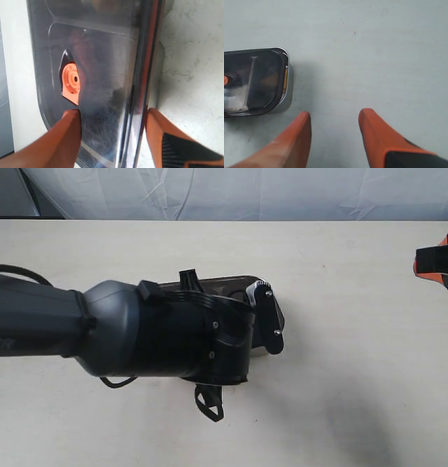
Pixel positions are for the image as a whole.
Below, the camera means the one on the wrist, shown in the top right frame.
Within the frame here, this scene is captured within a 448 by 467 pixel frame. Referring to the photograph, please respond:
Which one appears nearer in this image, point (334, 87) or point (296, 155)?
point (296, 155)

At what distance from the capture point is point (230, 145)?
1.198ft

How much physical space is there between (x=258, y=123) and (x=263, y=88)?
0.084m

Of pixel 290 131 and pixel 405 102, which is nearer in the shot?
pixel 290 131

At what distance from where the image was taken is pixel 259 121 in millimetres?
381

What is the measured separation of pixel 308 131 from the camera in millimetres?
108

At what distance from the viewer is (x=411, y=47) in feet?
1.396

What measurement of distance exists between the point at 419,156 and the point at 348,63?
365 mm

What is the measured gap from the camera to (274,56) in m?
0.393

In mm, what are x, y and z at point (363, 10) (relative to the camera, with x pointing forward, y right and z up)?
(501, 80, 191)

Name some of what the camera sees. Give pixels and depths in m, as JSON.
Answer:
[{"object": "shiny rectangular steel lunch box", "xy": [286, 102], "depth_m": 0.355}]

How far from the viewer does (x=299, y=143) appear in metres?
0.088

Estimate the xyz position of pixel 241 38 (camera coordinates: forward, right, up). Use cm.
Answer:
(50.2, -27.3, 10.9)

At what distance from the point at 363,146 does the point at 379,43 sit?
25.2 centimetres

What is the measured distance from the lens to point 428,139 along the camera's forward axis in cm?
32.9

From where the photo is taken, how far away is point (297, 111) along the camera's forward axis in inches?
15.04

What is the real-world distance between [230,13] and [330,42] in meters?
0.352

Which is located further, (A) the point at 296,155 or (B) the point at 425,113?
(B) the point at 425,113
